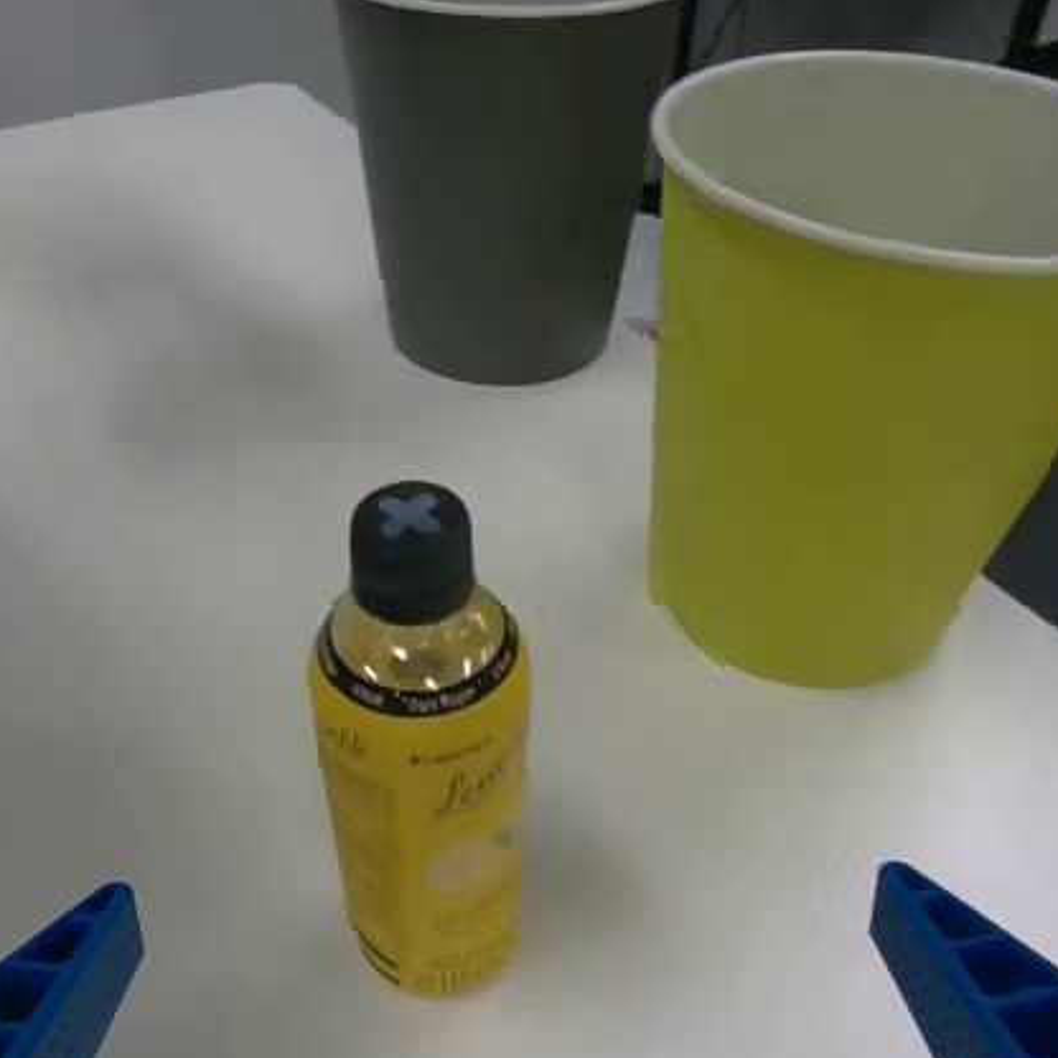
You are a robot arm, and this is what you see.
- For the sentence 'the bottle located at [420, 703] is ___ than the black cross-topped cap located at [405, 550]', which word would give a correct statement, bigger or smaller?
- Bigger
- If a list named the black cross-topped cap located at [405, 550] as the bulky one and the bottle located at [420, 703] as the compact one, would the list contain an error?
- Yes
